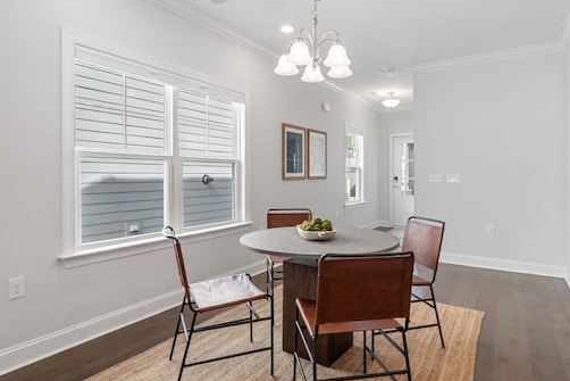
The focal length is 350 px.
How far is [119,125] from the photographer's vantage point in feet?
9.03

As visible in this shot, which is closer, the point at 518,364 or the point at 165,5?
the point at 518,364

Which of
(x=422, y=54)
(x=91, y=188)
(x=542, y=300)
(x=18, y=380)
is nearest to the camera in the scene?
(x=18, y=380)

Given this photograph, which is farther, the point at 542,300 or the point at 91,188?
the point at 542,300

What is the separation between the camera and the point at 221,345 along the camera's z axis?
2.44m

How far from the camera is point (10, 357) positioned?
2183mm

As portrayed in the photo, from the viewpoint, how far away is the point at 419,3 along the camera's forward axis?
3.00 meters

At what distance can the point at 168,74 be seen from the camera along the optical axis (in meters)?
3.01

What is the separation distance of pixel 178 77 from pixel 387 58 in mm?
2748

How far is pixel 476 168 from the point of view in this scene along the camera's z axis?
14.4 ft

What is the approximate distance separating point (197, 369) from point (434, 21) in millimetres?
3593

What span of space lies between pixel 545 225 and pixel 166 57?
4.48 metres

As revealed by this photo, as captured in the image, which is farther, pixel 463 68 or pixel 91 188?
pixel 463 68

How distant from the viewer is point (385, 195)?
25.4 ft

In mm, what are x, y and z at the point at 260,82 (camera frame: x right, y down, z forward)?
(-282, -1275, 4089)

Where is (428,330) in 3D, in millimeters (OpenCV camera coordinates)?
(1096, 1059, 2642)

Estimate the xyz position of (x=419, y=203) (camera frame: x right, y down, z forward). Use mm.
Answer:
(1902, 171, 4847)

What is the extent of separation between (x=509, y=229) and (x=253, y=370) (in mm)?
3653

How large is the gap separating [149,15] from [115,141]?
109 cm

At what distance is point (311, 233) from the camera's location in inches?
84.2

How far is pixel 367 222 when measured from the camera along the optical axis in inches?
279

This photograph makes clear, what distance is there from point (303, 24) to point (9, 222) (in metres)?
2.91

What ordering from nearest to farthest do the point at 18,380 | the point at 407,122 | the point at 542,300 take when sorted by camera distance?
the point at 18,380
the point at 542,300
the point at 407,122
